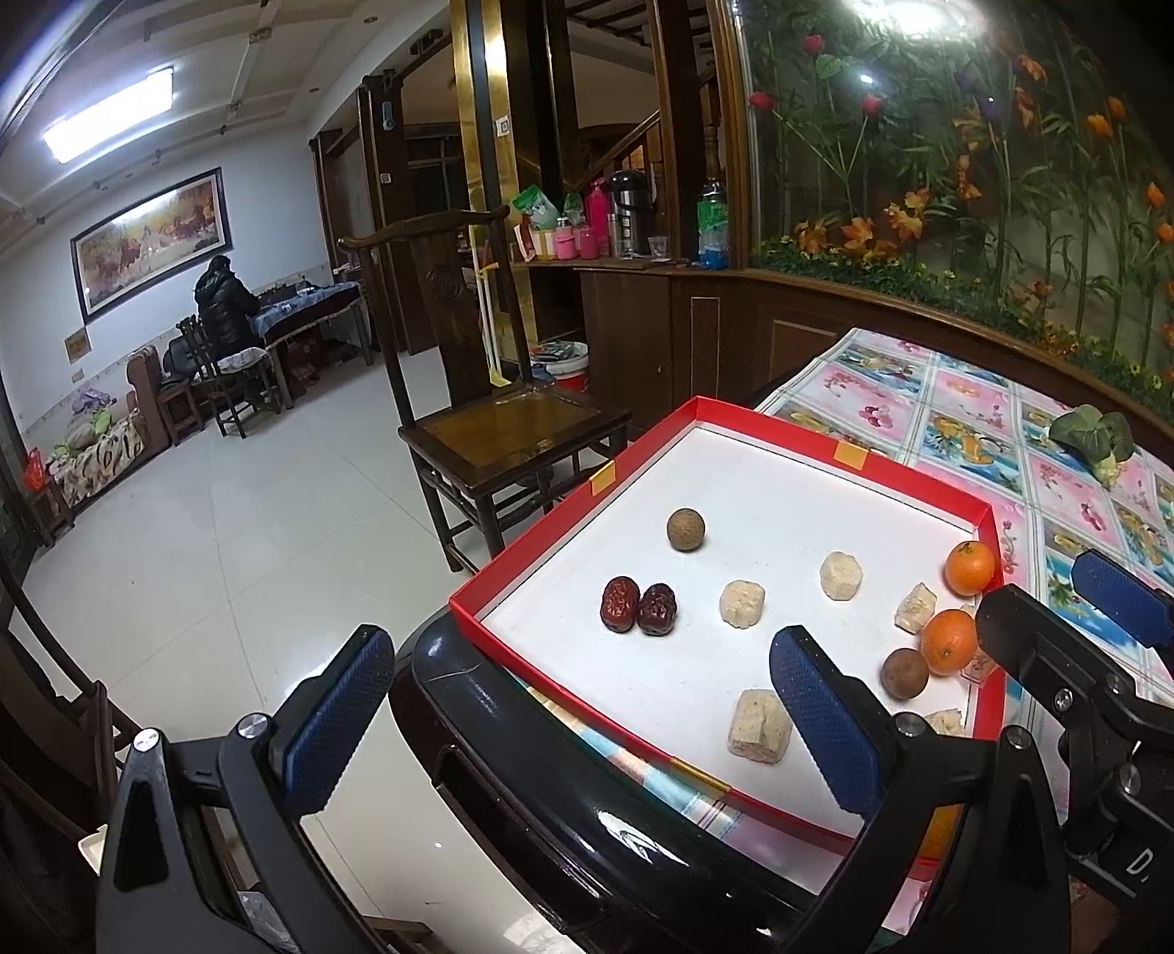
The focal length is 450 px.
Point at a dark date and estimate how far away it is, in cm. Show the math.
Location: (621, 594)
Opposite edges: (614, 631), (625, 576)
Apparent size = √((625 − 614)² + (631 − 576)²) = 56 px
Actual size ≈ 2.8 cm
Distance from the camera = focal length × actual size ÷ apparent size = 450 × 2.8 ÷ 56 = 22.5 cm
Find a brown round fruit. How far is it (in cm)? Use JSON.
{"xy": [902, 674], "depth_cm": 15.8}
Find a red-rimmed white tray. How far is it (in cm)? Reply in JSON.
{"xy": [784, 494], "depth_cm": 29.3}
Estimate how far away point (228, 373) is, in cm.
228.7
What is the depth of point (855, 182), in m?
0.945
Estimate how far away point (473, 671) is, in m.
0.208
